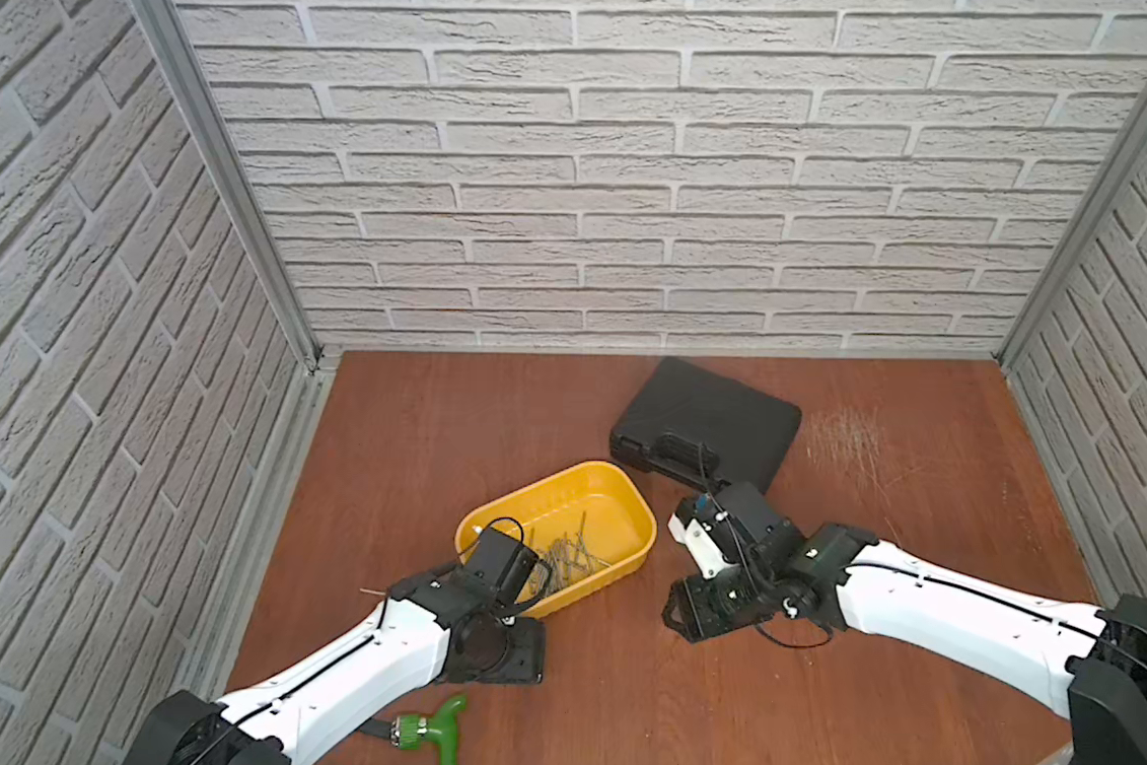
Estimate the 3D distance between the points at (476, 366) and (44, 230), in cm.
61.4
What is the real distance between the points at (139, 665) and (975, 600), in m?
0.881
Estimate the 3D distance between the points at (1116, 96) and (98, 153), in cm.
118.8
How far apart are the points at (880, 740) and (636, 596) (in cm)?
33.1
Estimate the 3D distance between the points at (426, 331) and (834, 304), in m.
0.678
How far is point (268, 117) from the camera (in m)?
0.952
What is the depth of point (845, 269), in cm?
114.6
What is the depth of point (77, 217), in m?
0.730
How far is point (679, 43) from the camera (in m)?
0.877
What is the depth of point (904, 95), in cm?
93.1
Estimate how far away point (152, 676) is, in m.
0.872
